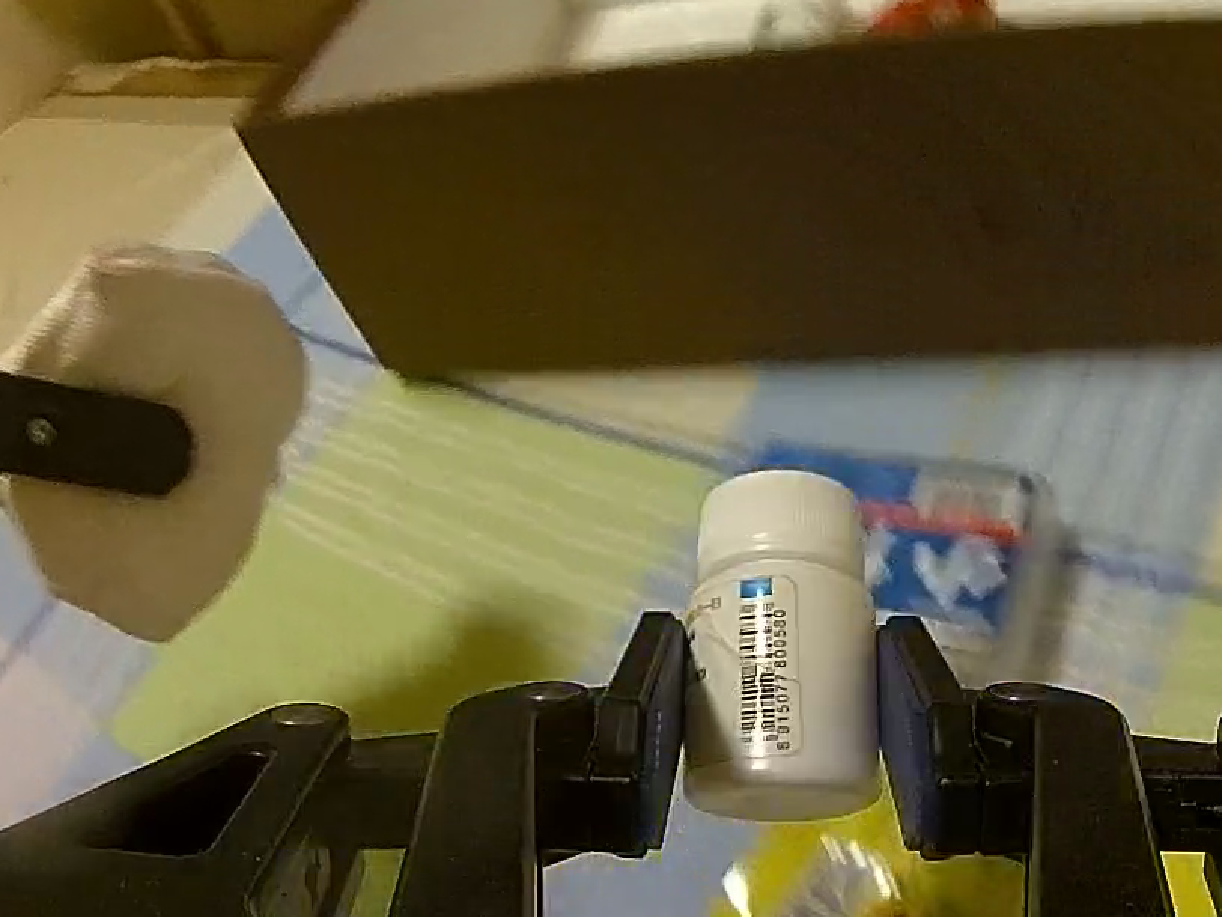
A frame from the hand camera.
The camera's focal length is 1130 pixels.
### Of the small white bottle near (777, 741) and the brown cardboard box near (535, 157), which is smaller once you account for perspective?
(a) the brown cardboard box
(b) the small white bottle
b

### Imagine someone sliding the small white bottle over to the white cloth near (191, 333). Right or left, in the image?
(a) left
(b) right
a

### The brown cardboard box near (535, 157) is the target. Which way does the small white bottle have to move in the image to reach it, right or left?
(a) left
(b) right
a

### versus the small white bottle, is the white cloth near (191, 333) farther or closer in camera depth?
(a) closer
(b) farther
b

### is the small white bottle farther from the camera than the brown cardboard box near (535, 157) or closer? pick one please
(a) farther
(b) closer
b

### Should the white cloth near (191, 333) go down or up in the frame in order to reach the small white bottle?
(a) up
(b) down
b

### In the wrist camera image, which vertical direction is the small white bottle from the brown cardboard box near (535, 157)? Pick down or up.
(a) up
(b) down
b

